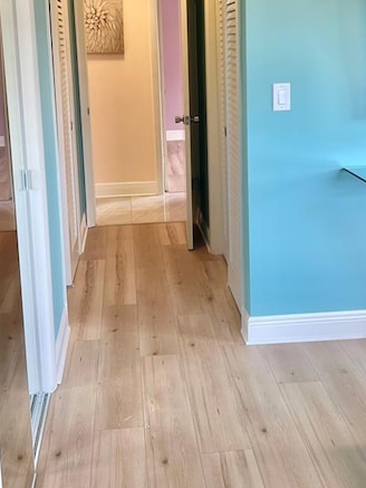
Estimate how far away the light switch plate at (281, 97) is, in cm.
288.5
